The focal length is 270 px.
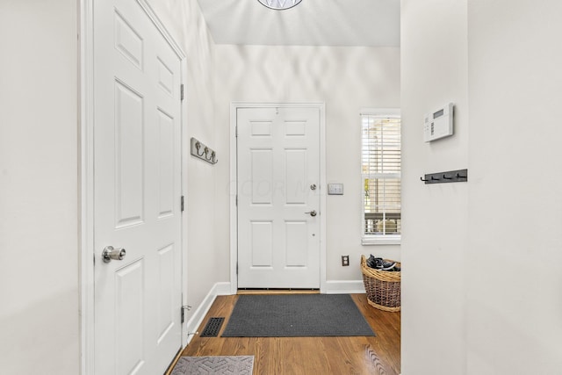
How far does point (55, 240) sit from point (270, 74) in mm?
2629

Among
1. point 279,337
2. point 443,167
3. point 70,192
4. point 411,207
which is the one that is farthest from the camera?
point 279,337

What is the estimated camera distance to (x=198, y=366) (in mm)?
1736

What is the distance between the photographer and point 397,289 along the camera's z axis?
2496 mm

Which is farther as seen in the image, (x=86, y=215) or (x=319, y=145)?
(x=319, y=145)

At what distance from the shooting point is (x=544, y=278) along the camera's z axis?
0.57 meters

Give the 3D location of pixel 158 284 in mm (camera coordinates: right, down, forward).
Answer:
(-718, 571, 1586)

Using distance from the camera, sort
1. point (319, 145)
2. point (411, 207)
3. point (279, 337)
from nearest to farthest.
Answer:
point (411, 207) → point (279, 337) → point (319, 145)

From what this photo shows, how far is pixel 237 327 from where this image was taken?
223 cm

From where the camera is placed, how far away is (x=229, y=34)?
109 inches

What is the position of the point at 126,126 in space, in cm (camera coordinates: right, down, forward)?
(-72, -28, 126)

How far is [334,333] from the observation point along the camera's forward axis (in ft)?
7.00

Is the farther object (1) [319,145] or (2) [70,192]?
(1) [319,145]

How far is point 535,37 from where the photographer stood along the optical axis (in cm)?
59

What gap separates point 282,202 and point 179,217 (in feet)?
4.31

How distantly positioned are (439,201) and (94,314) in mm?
1458

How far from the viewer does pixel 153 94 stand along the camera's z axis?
60.1 inches

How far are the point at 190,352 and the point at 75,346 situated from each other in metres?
1.14

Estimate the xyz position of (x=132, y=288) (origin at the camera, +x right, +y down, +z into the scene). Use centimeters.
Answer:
(-72, 49, 131)

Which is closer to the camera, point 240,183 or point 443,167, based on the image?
point 443,167

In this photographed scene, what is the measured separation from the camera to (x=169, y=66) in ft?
5.75

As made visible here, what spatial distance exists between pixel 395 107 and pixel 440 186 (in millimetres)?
2136

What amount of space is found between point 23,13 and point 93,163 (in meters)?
0.48
